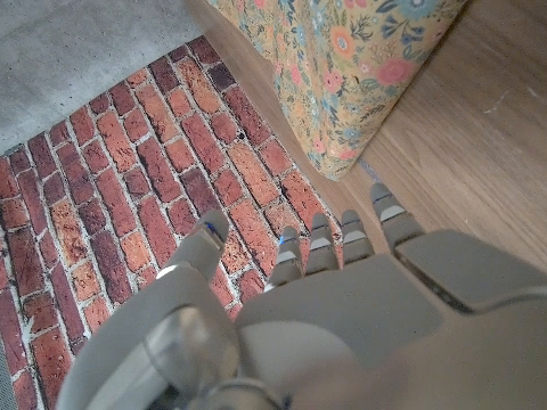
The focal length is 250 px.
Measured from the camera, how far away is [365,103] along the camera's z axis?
0.673 feet

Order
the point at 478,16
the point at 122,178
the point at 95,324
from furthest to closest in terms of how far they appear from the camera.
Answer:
1. the point at 122,178
2. the point at 95,324
3. the point at 478,16

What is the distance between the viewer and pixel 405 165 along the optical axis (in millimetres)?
264

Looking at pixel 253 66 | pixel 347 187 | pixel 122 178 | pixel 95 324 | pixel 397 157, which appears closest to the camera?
pixel 397 157

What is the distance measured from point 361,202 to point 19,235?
34.17 inches

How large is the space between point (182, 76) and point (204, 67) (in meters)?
0.07

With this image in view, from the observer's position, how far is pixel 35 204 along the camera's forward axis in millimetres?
704

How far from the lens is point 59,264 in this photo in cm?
64.7

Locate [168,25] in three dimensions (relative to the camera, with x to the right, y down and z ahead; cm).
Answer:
(-33.0, -51.7, 81.2)

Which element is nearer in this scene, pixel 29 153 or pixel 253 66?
pixel 253 66

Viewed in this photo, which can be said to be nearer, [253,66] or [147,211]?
[253,66]

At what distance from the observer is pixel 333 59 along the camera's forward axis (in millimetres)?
193

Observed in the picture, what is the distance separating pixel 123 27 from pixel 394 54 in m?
0.87

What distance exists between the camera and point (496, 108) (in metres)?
0.15

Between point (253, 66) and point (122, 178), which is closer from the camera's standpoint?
point (253, 66)

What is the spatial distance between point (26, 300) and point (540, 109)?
0.93 metres

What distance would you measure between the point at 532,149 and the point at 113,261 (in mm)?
744

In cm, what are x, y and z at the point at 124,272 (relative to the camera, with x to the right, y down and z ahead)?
(-36.0, 15.2, 61.5)

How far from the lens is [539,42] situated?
0.12m

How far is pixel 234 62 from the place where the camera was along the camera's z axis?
0.65m

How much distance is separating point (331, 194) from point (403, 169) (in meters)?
0.26

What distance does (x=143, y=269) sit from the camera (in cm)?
61.2

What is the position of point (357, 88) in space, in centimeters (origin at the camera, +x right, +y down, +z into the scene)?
(6.4, -8.2, 19.5)
